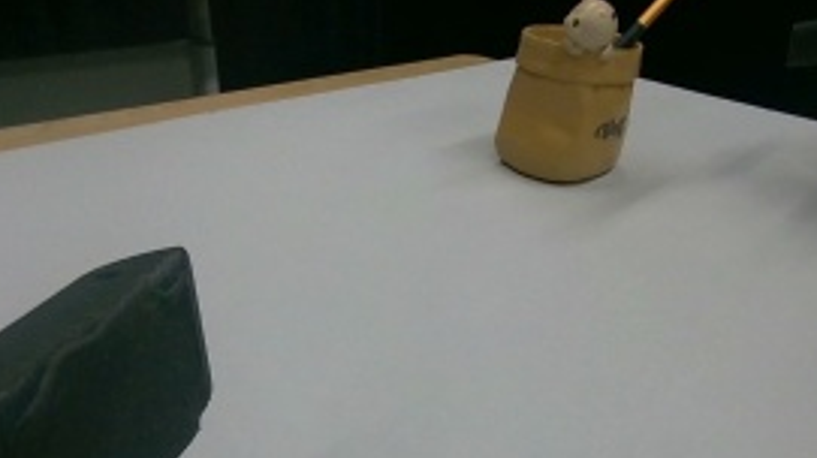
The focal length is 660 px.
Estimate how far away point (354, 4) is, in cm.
187.6
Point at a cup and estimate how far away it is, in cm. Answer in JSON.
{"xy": [568, 97], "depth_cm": 36.4}
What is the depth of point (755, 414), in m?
0.224
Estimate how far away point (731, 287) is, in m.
0.301
